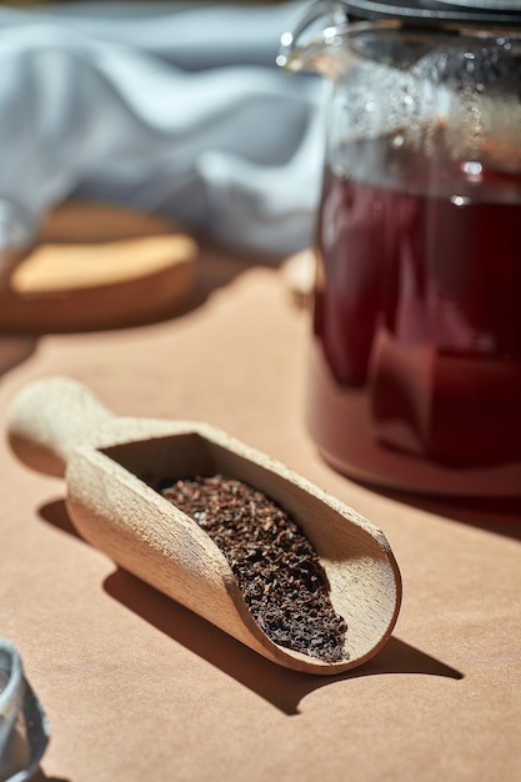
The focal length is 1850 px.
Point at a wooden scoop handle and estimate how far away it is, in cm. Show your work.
Location: (53, 422)
Edge pixels: (16, 455), (88, 389)
Size in the image = sqrt((88 - 16)**2 + (455 - 389)**2) = 98 px
Physical size ~ 2.1 cm
Distance = focal length * physical size / size in the image = 1850 * 2.1 / 98 = 39.6 cm
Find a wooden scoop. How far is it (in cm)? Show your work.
Location: (176, 539)
Edge pixels: (8, 411), (394, 625)
Size in the image = sqrt((394 - 8)**2 + (625 - 411)**2) = 441 px
Physical size ~ 8.5 cm
Distance = focal length * physical size / size in the image = 1850 * 8.5 / 441 = 35.7 cm
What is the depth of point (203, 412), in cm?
46.0
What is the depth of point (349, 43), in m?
0.400
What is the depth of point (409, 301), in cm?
39.7
